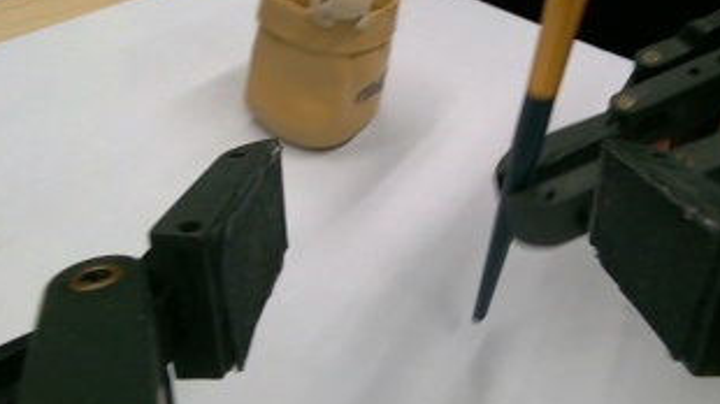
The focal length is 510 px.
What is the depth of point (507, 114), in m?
0.344
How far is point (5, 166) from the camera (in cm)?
23.0
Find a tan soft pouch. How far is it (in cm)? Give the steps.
Location: (319, 63)
Edge pixels: (253, 42), (386, 64)
Size in the image = √((386 - 253)² + (64 - 42)²) = 135 px
Real size ≈ 6.9 cm
Distance = focal length × real size / size in the image = 510 × 6.9 / 135 = 26.1 cm
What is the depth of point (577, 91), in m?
0.385
